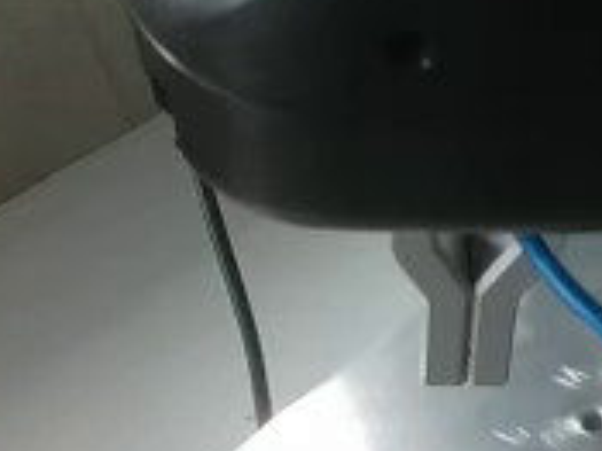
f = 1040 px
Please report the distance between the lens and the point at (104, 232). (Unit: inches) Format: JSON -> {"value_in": 85.6}
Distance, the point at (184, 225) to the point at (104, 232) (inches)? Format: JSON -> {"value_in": 7.3}
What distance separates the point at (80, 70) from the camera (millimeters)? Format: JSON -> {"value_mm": 2545}
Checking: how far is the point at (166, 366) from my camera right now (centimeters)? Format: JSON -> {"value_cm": 163.9}
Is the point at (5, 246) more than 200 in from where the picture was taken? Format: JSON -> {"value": false}
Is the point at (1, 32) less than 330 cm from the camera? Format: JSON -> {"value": true}
